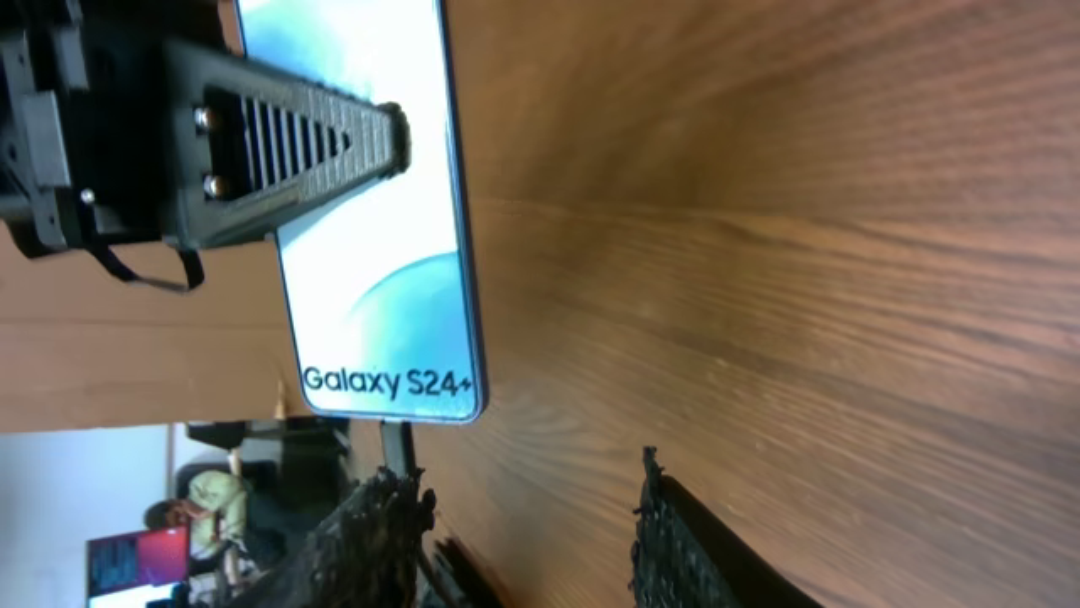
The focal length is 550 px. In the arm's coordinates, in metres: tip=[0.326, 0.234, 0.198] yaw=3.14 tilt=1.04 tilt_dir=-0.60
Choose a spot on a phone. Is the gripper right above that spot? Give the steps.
Phone: at (377, 255)
Where the gripper would land: (966, 415)
Error right in the picture ≈ -0.094 m
Error up in the picture ≈ 0.056 m
Picture right, in the arm's axes = (cos(yaw), sin(yaw)) = (cos(3.14), sin(3.14)) = (-1.000, 0.002)
Picture up, in the arm's axes = (-sin(yaw), cos(yaw)) = (-0.002, -1.000)
Move = error right × picture right + error up × picture up = -0.094 × (-1.000, 0.002) + 0.056 × (-0.002, -1.000) = (0.094, -0.056) m
Goal = tip + move = (0.326, 0.234) + (0.094, -0.056) = (0.420, 0.178) m
Distance to move = √(0.094² + (-0.056)²) = 0.109 m
Lined up (within 0.02 m)? 0.109 ≥ 0.02, so no
